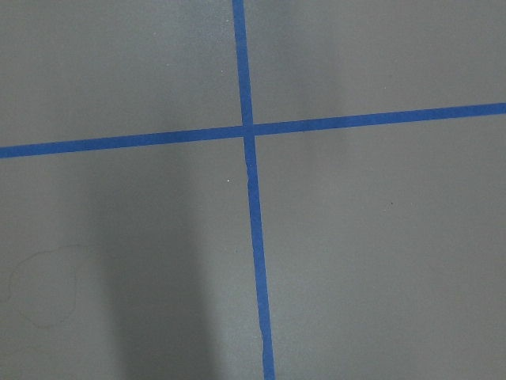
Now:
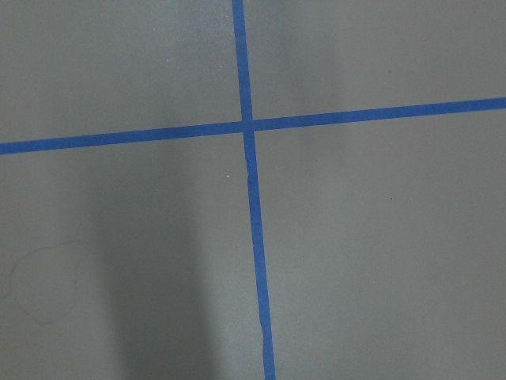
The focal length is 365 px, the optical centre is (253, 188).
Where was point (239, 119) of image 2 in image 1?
[240, 124]
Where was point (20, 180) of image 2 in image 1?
[20, 184]
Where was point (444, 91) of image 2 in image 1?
[445, 96]
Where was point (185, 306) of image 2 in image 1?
[185, 311]
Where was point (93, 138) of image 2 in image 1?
[94, 143]
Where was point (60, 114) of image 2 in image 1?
[60, 118]
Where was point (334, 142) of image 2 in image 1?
[334, 147]
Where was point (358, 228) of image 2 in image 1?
[358, 233]
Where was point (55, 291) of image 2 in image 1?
[55, 295]
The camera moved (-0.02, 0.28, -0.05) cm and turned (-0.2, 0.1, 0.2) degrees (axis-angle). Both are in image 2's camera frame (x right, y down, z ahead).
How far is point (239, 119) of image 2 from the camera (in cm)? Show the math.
In image 1: (240, 124)
Lens distortion: small
With the camera's turn undone = (240, 124) rotated by (0.2, -0.1, -0.2) degrees = (239, 123)
Shift in y = 123 - 119 = 4 px, too small to triangulate
Depth by eye: about 32.2 cm
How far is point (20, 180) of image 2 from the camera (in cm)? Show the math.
In image 1: (20, 184)
Lens distortion: small
With the camera's turn undone = (20, 184) rotated by (0.2, -0.1, -0.2) degrees = (19, 184)
Shift in y = 184 - 180 = 4 px, too small to triangulate
Depth by eye: about 32.2 cm
